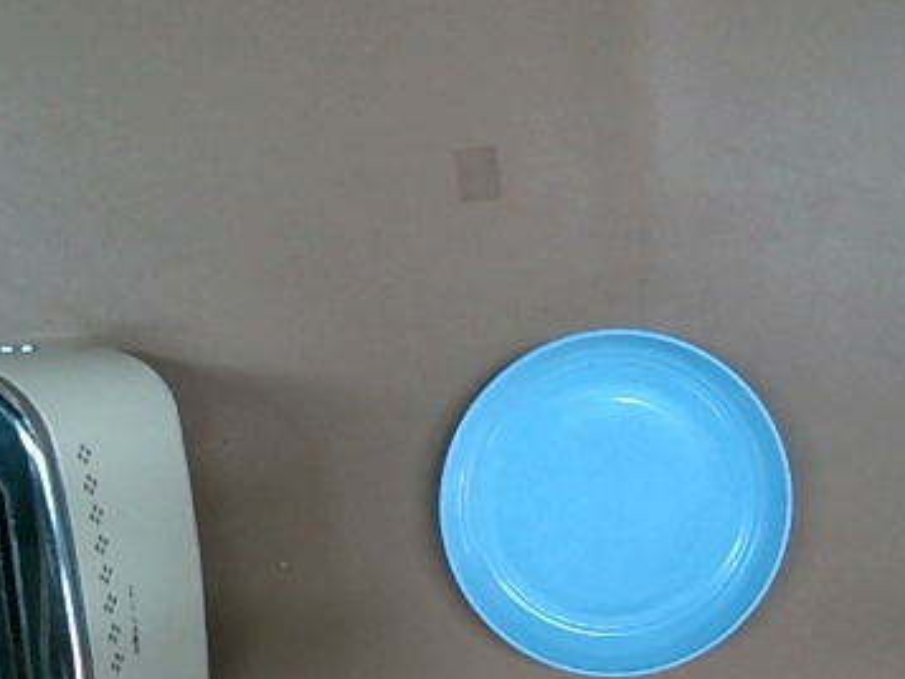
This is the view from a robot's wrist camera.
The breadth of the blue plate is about 198 mm.
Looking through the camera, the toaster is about 383 mm away.
